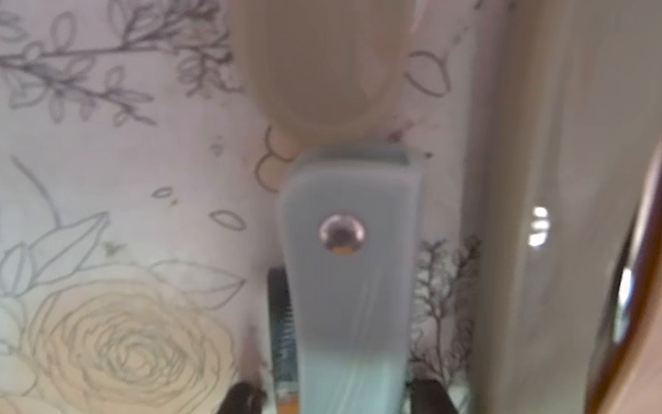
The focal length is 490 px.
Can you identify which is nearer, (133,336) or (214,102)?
(214,102)

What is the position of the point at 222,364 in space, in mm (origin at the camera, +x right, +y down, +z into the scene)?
(-21, 27, 98)

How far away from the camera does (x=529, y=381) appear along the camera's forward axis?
3.62 inches

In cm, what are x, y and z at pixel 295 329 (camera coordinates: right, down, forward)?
(-0.6, 1.8, 8.2)

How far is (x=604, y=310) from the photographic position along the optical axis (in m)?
0.09

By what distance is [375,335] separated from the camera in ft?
0.27

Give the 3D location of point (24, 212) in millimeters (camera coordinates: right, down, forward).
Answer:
(-48, 0, 78)

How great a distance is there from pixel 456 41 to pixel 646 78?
0.03 m

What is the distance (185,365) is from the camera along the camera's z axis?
0.10 meters

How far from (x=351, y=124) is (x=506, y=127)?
0.91 inches

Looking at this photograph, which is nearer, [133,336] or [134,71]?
[134,71]

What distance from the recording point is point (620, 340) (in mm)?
91

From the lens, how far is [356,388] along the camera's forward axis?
8.7 cm

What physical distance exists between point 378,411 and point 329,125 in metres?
0.05

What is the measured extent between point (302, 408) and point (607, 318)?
5.5 cm

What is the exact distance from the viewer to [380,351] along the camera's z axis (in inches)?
3.27

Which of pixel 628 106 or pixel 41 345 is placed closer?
pixel 628 106

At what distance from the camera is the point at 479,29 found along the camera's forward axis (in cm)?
6.6

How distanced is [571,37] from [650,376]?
0.07m

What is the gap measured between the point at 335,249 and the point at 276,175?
14 millimetres

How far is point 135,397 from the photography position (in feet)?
0.33
